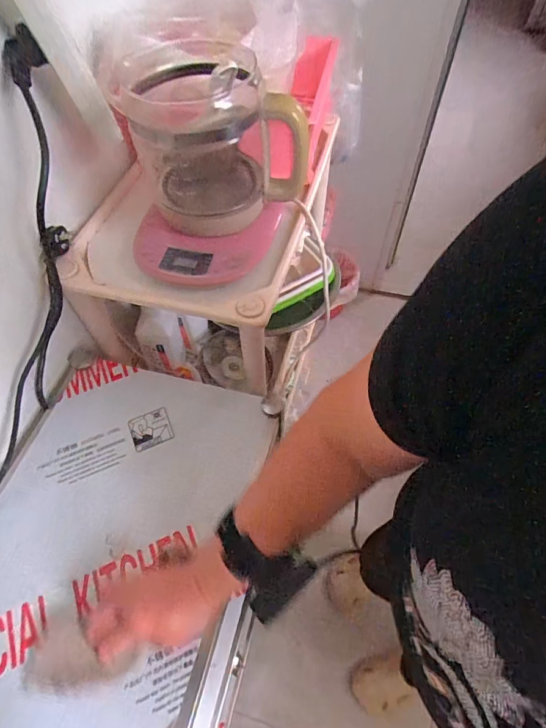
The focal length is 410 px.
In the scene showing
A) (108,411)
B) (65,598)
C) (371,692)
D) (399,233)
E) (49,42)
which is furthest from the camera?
(399,233)

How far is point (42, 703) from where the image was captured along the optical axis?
1.311ft

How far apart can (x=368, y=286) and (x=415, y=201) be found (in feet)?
1.257

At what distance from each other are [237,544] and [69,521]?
0.779 feet

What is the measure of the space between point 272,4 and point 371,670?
1.372 m

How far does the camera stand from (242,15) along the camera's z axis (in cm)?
62.2

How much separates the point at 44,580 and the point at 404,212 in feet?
5.228

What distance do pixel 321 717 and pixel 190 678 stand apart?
0.831 meters

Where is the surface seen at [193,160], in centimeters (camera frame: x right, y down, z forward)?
(-8.7, -22.1, 44.6)

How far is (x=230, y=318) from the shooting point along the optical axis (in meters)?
0.478

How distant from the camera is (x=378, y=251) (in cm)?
170.5

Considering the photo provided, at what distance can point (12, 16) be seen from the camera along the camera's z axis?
390mm

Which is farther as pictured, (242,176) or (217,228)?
(217,228)

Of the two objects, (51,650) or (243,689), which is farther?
(243,689)

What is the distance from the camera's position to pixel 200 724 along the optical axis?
2.002 feet

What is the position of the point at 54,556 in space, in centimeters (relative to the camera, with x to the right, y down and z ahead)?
(-25.1, 22.1, 47.1)

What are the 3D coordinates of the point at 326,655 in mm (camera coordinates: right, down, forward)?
(138, 754, 1063)

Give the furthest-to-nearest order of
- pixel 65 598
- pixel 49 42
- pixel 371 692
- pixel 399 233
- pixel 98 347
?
1. pixel 399 233
2. pixel 371 692
3. pixel 98 347
4. pixel 65 598
5. pixel 49 42

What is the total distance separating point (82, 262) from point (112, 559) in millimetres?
372

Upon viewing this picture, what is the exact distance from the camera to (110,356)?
67.7 centimetres

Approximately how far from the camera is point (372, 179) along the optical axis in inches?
51.86

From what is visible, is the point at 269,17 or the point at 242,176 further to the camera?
the point at 269,17

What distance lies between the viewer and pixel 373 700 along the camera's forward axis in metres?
0.959
